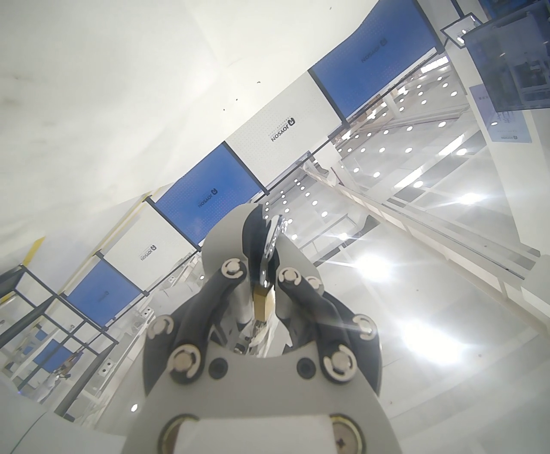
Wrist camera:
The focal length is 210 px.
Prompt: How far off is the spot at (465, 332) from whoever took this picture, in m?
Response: 4.779m.

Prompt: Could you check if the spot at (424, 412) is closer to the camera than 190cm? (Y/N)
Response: N.

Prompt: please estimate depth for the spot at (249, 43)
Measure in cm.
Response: 19.5cm.

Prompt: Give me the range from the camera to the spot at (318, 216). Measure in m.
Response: 9.235m.

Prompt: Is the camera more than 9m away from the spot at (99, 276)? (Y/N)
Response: N.

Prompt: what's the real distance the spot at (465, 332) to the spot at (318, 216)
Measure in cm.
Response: 606.2cm.

